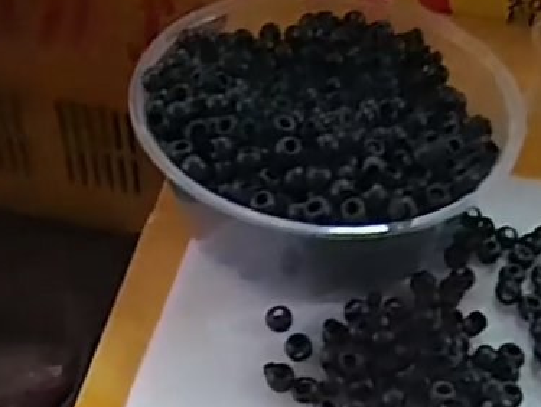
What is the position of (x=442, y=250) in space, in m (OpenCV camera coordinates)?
(0.118, 0.032, 0.558)

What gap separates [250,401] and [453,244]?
0.188 m

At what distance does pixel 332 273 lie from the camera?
1.756ft

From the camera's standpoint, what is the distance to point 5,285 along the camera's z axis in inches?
49.35

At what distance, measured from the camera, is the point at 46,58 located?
95.7cm

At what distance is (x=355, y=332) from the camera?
0.496 metres

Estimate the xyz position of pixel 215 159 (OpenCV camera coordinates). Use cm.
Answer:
(-3.2, -2.6, 47.5)

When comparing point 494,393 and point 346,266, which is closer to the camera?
point 494,393

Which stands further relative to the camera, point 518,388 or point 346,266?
point 346,266

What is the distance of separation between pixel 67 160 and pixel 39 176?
0.215 ft

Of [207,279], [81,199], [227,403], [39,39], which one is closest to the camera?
[227,403]

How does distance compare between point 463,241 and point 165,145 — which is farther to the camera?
point 463,241

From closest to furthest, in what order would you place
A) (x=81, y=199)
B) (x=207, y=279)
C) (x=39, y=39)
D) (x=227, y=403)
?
(x=227, y=403) < (x=207, y=279) < (x=39, y=39) < (x=81, y=199)

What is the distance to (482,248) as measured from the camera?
22.13 inches

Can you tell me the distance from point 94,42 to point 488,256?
540 millimetres

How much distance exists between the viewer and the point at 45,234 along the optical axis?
124.5 centimetres

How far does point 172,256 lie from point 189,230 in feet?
0.078

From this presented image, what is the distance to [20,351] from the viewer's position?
1152mm

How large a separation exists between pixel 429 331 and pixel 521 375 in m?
0.063

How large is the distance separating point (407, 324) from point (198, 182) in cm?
15.7

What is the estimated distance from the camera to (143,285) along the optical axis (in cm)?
53.3

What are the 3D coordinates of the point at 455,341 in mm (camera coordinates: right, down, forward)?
(115, 85, 501)

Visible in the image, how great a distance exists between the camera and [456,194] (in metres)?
0.475
